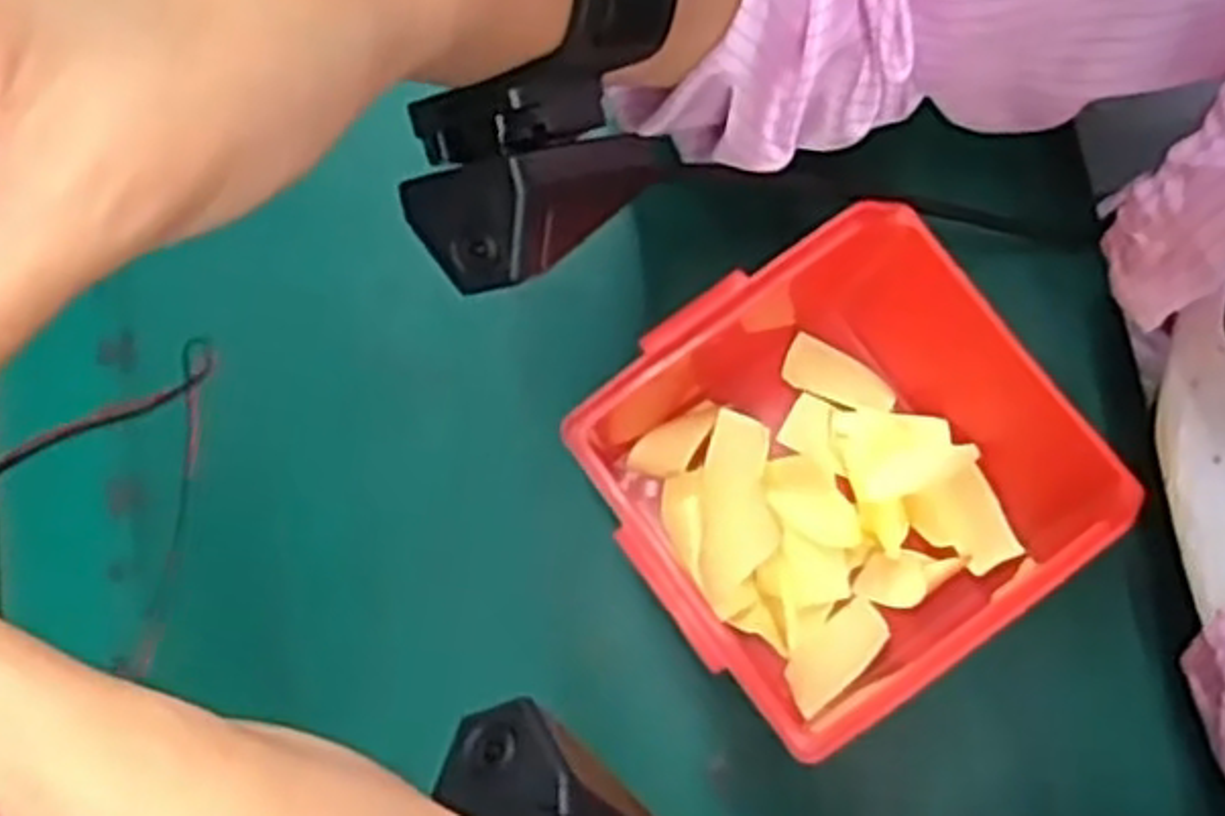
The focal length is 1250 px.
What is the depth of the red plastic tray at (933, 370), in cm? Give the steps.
Edges: (663, 607), (1014, 333)
Actual size ≈ 14.0 cm
Size in pixels = √((1014 - 663)² + (607 - 333)²) = 445 px
Distance = focal length × actual size / size in pixels = 1250 × 14.0 / 445 = 39.3 cm
